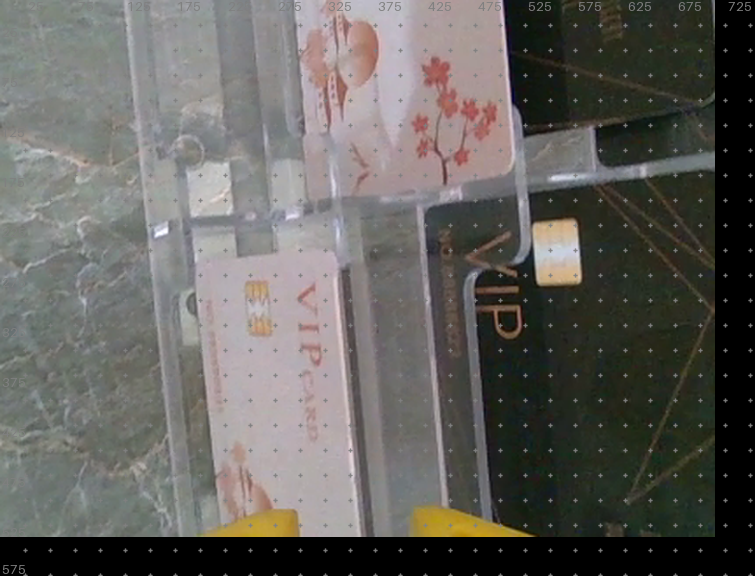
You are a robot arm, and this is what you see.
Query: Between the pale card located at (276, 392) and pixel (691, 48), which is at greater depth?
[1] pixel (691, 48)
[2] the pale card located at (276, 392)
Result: 2
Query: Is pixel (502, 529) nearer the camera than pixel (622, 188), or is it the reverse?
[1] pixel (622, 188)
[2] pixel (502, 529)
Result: 2
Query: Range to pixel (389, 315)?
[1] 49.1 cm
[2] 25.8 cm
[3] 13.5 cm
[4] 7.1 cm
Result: 3
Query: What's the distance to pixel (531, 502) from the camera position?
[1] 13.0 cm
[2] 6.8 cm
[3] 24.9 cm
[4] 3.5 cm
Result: 1
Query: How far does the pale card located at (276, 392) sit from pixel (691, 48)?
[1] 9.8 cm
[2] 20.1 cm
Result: 1
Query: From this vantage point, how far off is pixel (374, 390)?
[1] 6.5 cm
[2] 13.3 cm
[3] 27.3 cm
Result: 2
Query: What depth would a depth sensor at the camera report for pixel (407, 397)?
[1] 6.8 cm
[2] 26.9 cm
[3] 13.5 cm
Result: 3
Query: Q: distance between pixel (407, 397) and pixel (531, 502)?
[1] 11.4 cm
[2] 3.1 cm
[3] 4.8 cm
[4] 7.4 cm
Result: 2
